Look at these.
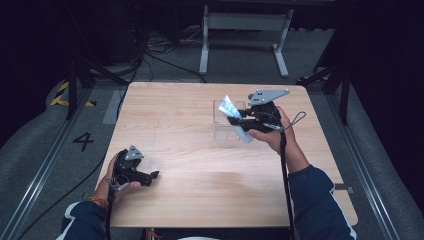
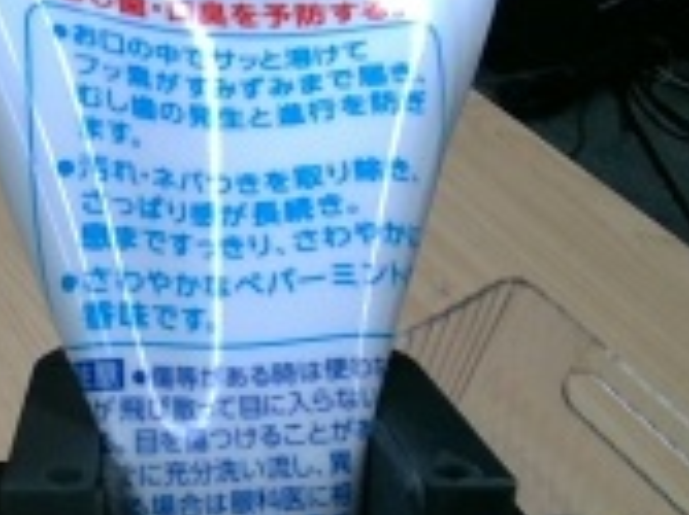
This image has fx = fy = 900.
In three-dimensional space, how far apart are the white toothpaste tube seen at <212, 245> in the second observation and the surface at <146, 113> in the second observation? 13 mm.
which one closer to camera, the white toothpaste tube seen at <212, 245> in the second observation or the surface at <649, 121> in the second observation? The white toothpaste tube seen at <212, 245> in the second observation.
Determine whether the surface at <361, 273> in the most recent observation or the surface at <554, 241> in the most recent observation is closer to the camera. The surface at <361, 273> in the most recent observation.
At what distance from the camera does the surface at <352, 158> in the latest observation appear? 84 mm.
